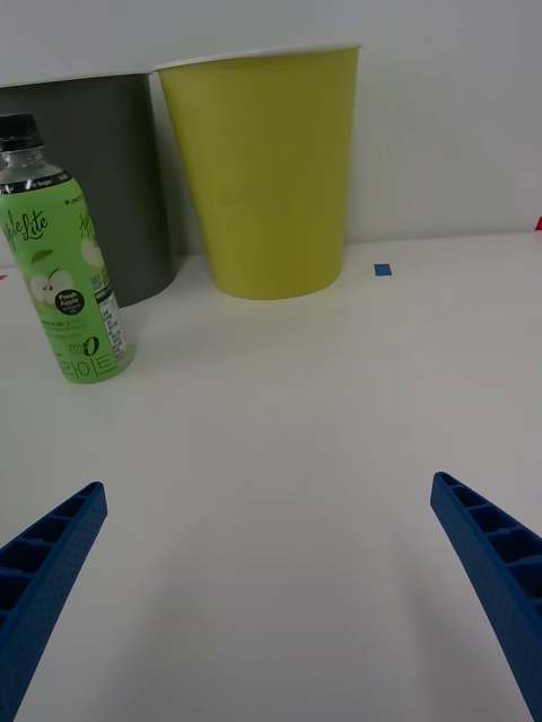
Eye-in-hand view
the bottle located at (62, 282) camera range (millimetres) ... 335
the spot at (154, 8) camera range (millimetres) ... 499
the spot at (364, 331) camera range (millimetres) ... 424
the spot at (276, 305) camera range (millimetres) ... 490
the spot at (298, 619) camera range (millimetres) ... 206
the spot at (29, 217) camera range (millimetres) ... 306
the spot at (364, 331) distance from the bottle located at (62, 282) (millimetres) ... 265
